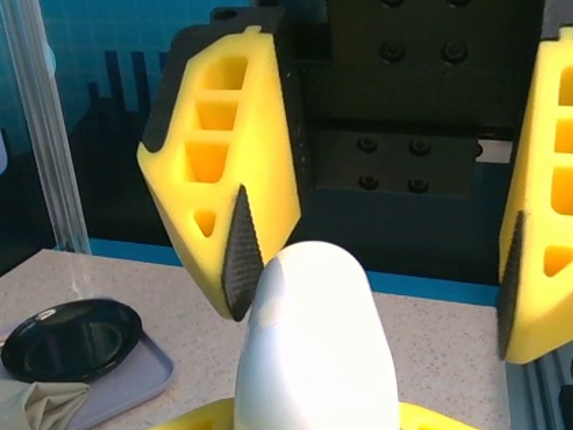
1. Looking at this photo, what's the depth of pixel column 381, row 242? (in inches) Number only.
30.0
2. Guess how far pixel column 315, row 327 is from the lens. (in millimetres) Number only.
68
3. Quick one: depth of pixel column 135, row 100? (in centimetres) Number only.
79.2
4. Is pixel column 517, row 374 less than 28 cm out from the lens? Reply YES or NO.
NO
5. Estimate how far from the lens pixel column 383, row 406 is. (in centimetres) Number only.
6.2
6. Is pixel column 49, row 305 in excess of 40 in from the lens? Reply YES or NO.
NO
